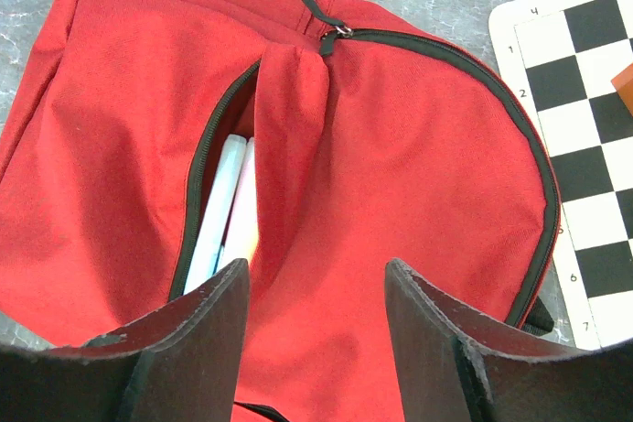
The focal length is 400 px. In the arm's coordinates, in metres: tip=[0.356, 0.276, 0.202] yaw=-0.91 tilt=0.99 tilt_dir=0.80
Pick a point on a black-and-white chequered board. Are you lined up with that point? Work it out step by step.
Black-and-white chequered board: at (566, 41)
Where the gripper would land if it went straight down: (359, 261)
Offset right in the picture ≈ 0.160 m
Offset up in the picture ≈ 0.171 m
Picture right, in the arm's axes = (cos(yaw), sin(yaw)) = (cos(-0.91), sin(-0.91)) = (0.614, -0.790)
Picture up, in the arm's axes = (-sin(yaw), cos(yaw)) = (0.790, 0.614)
Move = offset right × picture right + offset up × picture up = 0.160 × (0.614, -0.790) + 0.171 × (0.790, 0.614) = (0.233, -0.021) m
New position = tip + move = (0.356, 0.276) + (0.233, -0.021) = (0.589, 0.255) m
Distance to move = √(0.233² + (-0.021)²) = 0.234 m
Lined up (within 0.02 m)? 0.234 ≥ 0.02, so no
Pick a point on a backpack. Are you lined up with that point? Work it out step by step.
Backpack: at (404, 171)
Where the gripper would land if it went straight down: (359, 261)
Offset right in the picture ≈ 0.033 m
Offset up in the picture ≈ 0.060 m
Picture right, in the arm's axes = (cos(yaw), sin(yaw)) = (cos(-0.91), sin(-0.91)) = (0.614, -0.790)
Picture up, in the arm's axes = (-sin(yaw), cos(yaw)) = (0.790, 0.614)
Move = offset right × picture right + offset up × picture up = 0.033 × (0.614, -0.790) + 0.060 × (0.790, 0.614) = (0.068, 0.011) m
New position = tip + move = (0.356, 0.276) + (0.068, 0.011) = (0.424, 0.287) m
Distance to move = √(0.068² + 0.011²) = 0.069 m
Lined up (within 0.02 m)? 0.069 ≥ 0.02, so no
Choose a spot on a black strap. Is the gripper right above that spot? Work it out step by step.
Black strap: at (264, 411)
Where the gripper would land if it went straight down: (359, 261)
Offset right in the picture ≈ -0.071 m
Offset up in the picture ≈ -0.111 m
Picture right, in the arm's axes = (cos(yaw), sin(yaw)) = (cos(-0.91), sin(-0.91)) = (0.614, -0.790)
Picture up, in the arm's axes = (-sin(yaw), cos(yaw)) = (0.790, 0.614)
Move = offset right × picture right + offset up × picture up = -0.071 × (0.614, -0.790) + (-0.111) × (0.790, 0.614) = (-0.131, -0.012) m
New position = tip + move = (0.356, 0.276) + (-0.131, -0.012) = (0.225, 0.264) m
Distance to move = √((-0.131)² + (-0.012)²) = 0.132 m
Lined up (within 0.02 m)? 0.132 ≥ 0.02, so no
